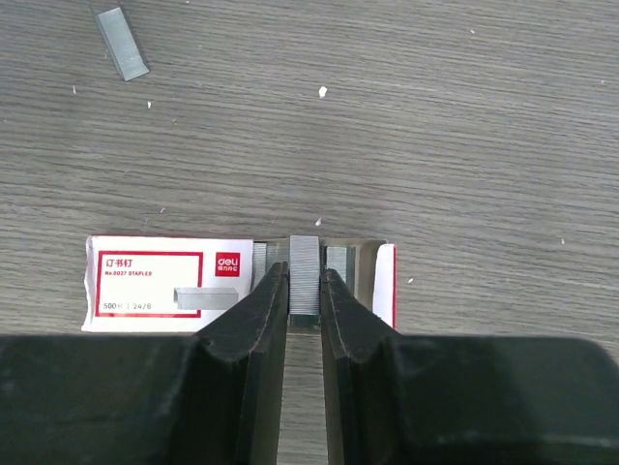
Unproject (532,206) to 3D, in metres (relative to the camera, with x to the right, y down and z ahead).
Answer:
(0.105, -0.012, 0.178)

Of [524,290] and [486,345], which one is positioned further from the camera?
[524,290]

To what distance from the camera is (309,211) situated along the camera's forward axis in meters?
0.172

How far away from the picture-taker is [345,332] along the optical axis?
8.5 centimetres

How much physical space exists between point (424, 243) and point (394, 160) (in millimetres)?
41

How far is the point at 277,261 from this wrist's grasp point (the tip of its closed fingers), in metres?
0.017

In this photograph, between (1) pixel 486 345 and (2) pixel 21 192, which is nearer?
(1) pixel 486 345

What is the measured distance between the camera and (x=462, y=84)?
0.599 feet

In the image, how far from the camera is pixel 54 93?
0.171 metres

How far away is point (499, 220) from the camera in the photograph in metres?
0.177

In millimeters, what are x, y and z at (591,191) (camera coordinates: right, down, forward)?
(135, -20, 181)

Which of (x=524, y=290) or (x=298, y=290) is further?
(x=524, y=290)

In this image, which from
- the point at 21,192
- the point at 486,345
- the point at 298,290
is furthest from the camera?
the point at 21,192

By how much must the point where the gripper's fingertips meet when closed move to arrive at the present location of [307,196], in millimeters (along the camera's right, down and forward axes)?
(1, -34, 23)

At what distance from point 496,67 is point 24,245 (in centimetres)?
23.4

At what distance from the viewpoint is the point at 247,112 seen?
17.5 cm

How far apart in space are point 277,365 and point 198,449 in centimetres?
5.2

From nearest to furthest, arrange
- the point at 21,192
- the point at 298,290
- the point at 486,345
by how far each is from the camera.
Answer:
the point at 486,345 < the point at 298,290 < the point at 21,192

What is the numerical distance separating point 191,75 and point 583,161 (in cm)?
19.2

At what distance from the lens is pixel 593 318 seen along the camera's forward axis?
0.174 m

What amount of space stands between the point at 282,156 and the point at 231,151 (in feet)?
0.077

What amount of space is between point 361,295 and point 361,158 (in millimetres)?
63

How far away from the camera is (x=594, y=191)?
18.1 cm

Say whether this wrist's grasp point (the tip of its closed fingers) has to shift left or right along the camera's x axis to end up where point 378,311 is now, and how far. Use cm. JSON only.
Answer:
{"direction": "right", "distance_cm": 3.1}

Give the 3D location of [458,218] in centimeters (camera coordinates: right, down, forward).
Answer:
(6.9, -0.6, 17.6)

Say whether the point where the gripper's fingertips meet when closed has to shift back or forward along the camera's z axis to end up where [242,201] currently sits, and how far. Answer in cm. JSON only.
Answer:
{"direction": "forward", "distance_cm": 2.1}

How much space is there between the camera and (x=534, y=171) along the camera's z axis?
0.591 feet
